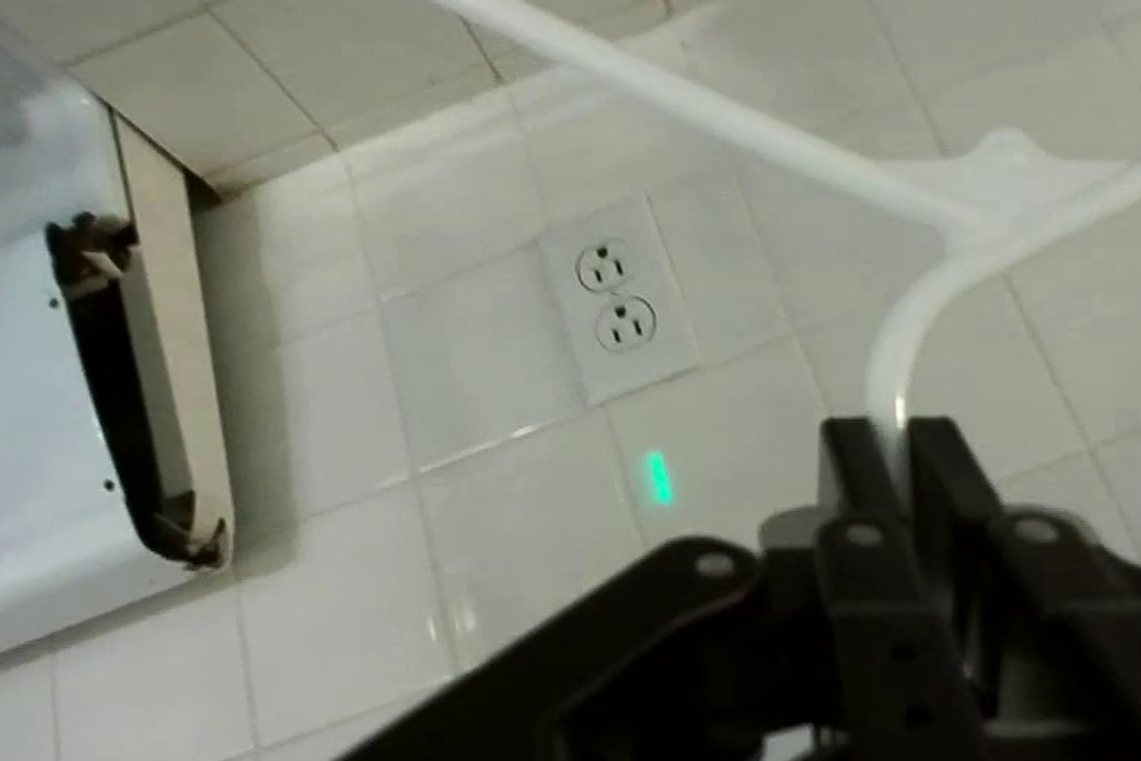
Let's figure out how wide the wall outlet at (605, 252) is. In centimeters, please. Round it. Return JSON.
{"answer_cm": 7}
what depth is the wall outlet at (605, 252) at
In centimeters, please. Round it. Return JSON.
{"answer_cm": 64}
